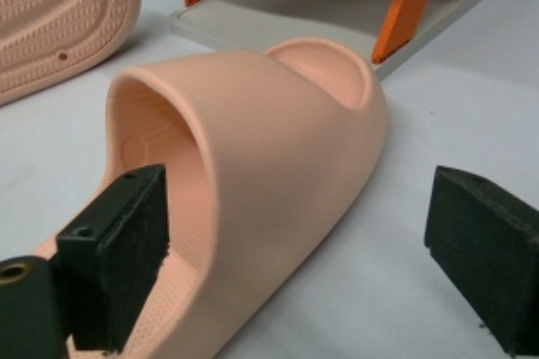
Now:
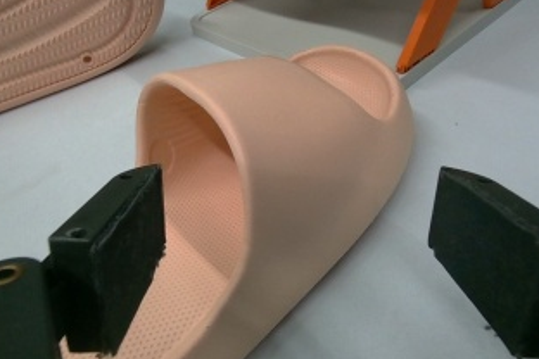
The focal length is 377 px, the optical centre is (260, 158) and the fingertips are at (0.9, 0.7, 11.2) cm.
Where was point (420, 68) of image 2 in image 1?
[396, 58]
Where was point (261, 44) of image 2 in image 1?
[239, 39]
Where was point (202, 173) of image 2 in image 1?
[176, 169]
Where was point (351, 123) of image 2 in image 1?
[322, 113]
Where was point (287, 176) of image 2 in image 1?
[255, 167]
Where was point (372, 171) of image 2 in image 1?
[345, 160]
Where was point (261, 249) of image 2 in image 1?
[231, 240]
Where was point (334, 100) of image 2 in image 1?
[305, 91]
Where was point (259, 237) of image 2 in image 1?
[228, 228]
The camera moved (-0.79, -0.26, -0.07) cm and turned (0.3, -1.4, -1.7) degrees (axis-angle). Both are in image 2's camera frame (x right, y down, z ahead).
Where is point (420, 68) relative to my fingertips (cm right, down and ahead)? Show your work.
Same point in image 1: (396, 58)
Lens distortion: small
Corrected for the turn = (396, 58) rotated by (-0.3, 1.4, 1.7) degrees = (409, 63)
Shift in x = 409 − 420 = -11 px
Pixels from centre = 409 − 260 = 149 px
Depth = (focal length × move right − pixels from centre × move ahead) ÷ shift = (377 × (-0.79) − 149 × (-0.07)) ÷ (-11) = (-297.83 − (-10.43)) ÷ (-11) = -287.4 ÷ (-11) = 26.1 cm
Right of the camera = (x − centre x) × depth ÷ focal length = (420 − 260) × 26.1 ÷ 377 = 11.1 cm
Down from the camera = (y − centre y) × depth ÷ focal length = (68 − 158) × 26.1 ÷ 377 = -6.2 cm
Offset = (right, down, depth) − fingertips = (11.1, -6.2, 26.1) − (0.9, 0.7, 11.2) = (10.2, -6.9, 14.9) cm
Between the fingers? no
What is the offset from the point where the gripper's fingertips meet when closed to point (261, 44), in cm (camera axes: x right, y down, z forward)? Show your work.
Same point in image 1: (239, 39)
Lens distortion: small
Corrected for the turn = (239, 39) rotated by (-0.3, 1.4, 1.7) degrees = (252, 41)
Shift in x = 252 − 261 = -9 px, too small to triangulate
Depth ≈ 32.4 cm
Right of the camera = (x − centre x) × depth ÷ focal length = (261 − 260) × 32.4 ÷ 377 = 0.1 cm
Down from the camera = (y − centre y) × depth ÷ focal length = (44 − 158) × 32.4 ÷ 377 = -9.8 cm
Offset = (right, down, depth) − fingertips = (0.1, -9.8, 32.4) − (0.9, 0.7, 11.2) = (-0.8, -10.5, 21.2) cm
Between the fingers? no
